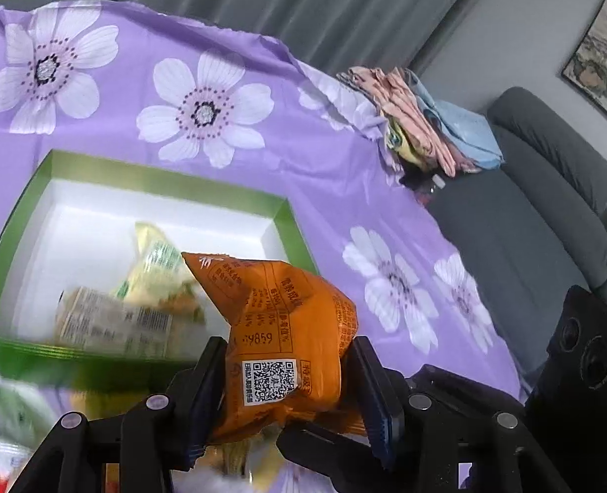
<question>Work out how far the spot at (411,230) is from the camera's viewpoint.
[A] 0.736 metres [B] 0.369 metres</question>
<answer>A</answer>
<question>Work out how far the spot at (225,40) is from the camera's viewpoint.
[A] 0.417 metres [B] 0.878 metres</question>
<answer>A</answer>
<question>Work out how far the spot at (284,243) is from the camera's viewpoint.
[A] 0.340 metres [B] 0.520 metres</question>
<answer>A</answer>
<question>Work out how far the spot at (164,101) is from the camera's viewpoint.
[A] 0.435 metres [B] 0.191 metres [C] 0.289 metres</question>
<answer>A</answer>
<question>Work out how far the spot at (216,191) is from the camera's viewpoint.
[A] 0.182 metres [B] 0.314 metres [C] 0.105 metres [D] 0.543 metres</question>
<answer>B</answer>
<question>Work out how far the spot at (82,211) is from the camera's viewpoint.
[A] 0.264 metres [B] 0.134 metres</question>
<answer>A</answer>
